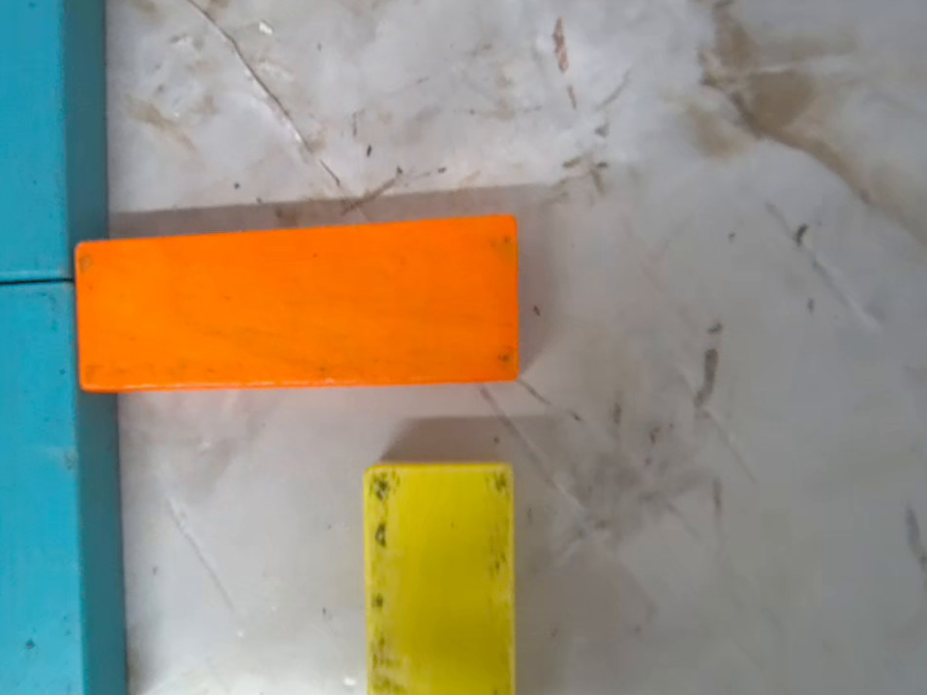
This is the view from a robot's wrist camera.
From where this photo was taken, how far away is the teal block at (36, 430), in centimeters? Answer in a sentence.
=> The teal block at (36, 430) has a depth from the camera of 13.4 cm.
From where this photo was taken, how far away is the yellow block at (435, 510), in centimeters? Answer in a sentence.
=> The yellow block at (435, 510) has a depth from the camera of 12.1 cm.
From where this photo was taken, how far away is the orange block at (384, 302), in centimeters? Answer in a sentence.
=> The orange block at (384, 302) has a depth from the camera of 12.3 cm.
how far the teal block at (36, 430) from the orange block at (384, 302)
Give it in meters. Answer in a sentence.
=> The vector from the teal block at (36, 430) to the orange block at (384, 302) has a length of 0.076 m.
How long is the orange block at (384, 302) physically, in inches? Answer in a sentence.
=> The maximum extent of the orange block at (384, 302) is roughly 3.4 in.
